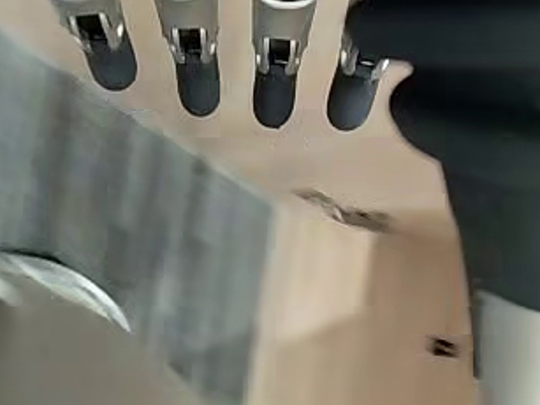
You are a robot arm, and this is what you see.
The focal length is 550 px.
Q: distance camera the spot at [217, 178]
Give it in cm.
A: 70.0
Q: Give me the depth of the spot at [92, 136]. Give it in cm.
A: 63.3
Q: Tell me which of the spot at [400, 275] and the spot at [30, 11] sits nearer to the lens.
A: spot at [30, 11]
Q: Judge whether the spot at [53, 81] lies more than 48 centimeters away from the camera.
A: Yes
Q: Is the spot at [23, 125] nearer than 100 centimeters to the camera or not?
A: Yes
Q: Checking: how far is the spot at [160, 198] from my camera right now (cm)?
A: 66.9
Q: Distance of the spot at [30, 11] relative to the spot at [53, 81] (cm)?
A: 13.1
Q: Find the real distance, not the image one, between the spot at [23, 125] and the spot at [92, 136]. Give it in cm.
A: 7.5
